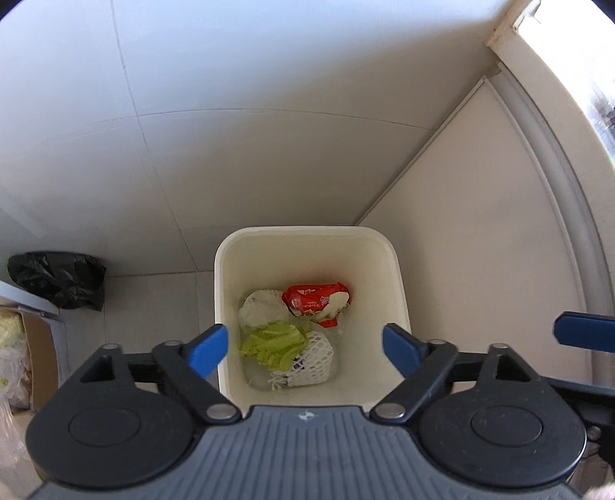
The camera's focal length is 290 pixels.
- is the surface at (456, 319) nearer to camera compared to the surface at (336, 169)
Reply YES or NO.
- YES
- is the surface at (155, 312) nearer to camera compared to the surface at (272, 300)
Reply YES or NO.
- NO
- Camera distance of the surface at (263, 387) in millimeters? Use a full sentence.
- Looking through the camera, the surface at (263, 387) is about 427 millimeters away.
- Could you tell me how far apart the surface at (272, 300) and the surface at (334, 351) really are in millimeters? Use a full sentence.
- Between the surface at (272, 300) and the surface at (334, 351), the distance is 138 millimeters.
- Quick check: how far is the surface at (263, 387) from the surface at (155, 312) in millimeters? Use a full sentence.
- From the surface at (263, 387) to the surface at (155, 312) it is 410 millimeters.
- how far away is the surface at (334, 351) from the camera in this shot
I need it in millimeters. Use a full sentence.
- The depth at the surface at (334, 351) is 463 millimeters.
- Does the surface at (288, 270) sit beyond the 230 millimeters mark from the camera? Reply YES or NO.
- YES
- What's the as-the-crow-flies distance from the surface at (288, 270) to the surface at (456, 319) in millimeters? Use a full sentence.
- The distance of the surface at (288, 270) from the surface at (456, 319) is about 253 millimeters.
